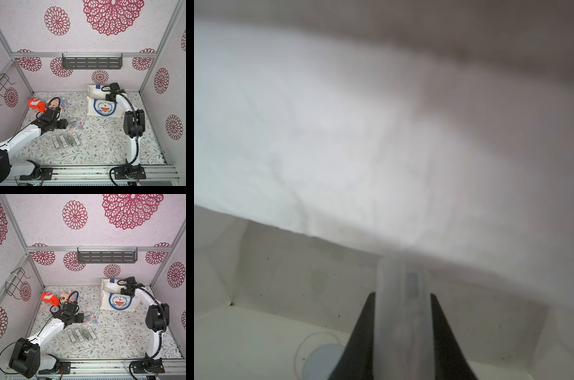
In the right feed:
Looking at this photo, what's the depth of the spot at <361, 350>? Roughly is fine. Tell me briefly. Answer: The depth is 66 millimeters.
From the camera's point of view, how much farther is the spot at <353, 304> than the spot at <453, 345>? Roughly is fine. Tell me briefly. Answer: Around 148 millimeters, I think.
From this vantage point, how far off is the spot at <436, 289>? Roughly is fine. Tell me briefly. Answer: Somewhere near 191 millimeters.
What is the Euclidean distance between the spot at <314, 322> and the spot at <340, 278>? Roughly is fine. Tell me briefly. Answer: Roughly 48 millimeters.
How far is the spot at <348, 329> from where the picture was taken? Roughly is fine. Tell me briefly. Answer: Close to 214 millimeters.
